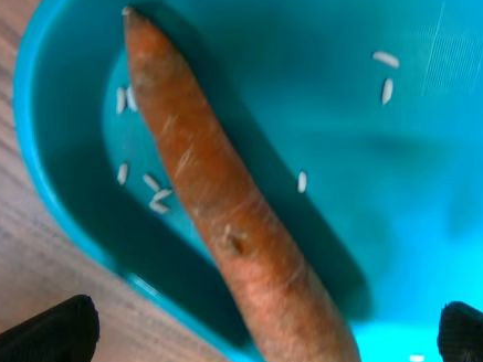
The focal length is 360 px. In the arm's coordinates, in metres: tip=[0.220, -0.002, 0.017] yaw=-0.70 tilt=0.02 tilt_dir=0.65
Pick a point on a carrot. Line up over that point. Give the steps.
Carrot: at (296, 326)
Spot straight below the gripper: (265, 303)
Gap right in the picture ≈ 0.009 m
Gap up in the picture ≈ -0.008 m
Picture right, in the arm's axes = (cos(yaw), sin(yaw)) = (cos(-0.70), sin(-0.70)) = (0.765, -0.644)
Picture up, in the arm's axes = (-sin(yaw), cos(yaw)) = (0.644, 0.765)
Move = gap right × picture right + gap up × picture up = 0.009 × (0.765, -0.644) + (-0.008) × (0.644, 0.765) = (0.002, -0.012) m
Goal = tip + move = (0.220, -0.002) + (0.002, -0.012) = (0.222, -0.014) m
Length of the move = √(0.002² + (-0.012)²) = 0.012 m
Lined up already (within 0.02 m)? 0.012 < 0.02, so yes
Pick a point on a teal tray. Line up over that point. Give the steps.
Teal tray: at (459, 209)
Spot straight below the gripper: (265, 303)
Gap right in the picture ≈ 0.060 m
Gap up in the picture ≈ 0.018 m
Picture right, in the arm's axes = (cos(yaw), sin(yaw)) = (cos(-0.70), sin(-0.70)) = (0.765, -0.644)
Picture up, in the arm's axes = (-sin(yaw), cos(yaw)) = (0.644, 0.765)
Move = gap right × picture right + gap up × picture up = 0.060 × (0.765, -0.644) + 0.018 × (0.644, 0.765) = (0.057, -0.025) m
Goal = tip + move = (0.220, -0.002) + (0.057, -0.025) = (0.277, -0.027) m
Length of the move = √(0.057² + (-0.025)²) = 0.062 m
Lined up already (within 0.02 m)? 0.062 ≥ 0.02, so no
